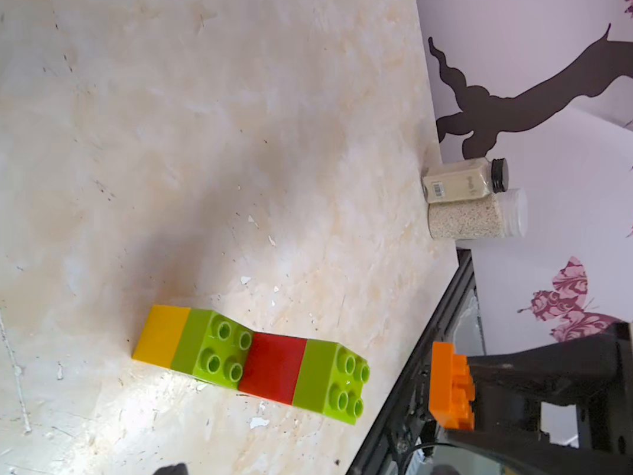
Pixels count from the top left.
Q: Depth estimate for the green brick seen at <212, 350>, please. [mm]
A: The green brick seen at <212, 350> has a depth from the camera of 202 mm.
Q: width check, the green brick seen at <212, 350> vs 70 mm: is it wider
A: no
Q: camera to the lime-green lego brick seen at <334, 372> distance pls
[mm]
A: In this image, the depth of the lime-green lego brick seen at <334, 372> is roughly 190 mm.
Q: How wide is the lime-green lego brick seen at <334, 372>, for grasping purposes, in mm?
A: The lime-green lego brick seen at <334, 372> has a width of 33 mm.
